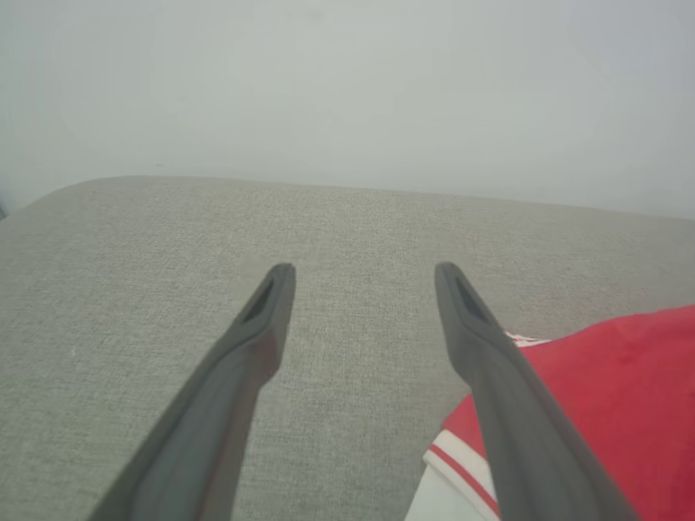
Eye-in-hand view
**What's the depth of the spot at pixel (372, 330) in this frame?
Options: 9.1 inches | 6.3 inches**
9.1 inches

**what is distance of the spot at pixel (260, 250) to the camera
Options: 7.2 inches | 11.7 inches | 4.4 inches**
11.7 inches

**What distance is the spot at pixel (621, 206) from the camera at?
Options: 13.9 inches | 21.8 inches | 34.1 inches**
21.8 inches

